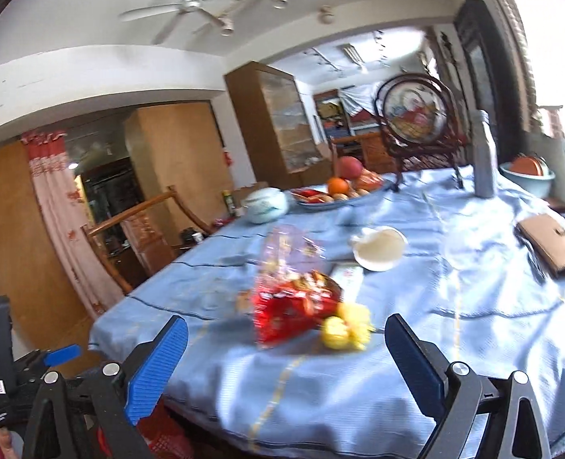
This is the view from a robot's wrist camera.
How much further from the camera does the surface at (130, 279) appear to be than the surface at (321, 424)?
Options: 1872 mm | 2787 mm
2787 mm
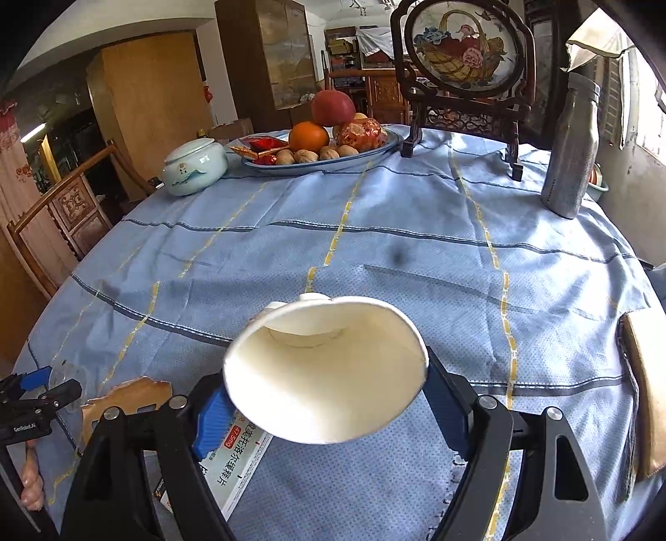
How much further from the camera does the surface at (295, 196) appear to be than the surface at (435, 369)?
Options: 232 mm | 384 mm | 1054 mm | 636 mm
232 mm
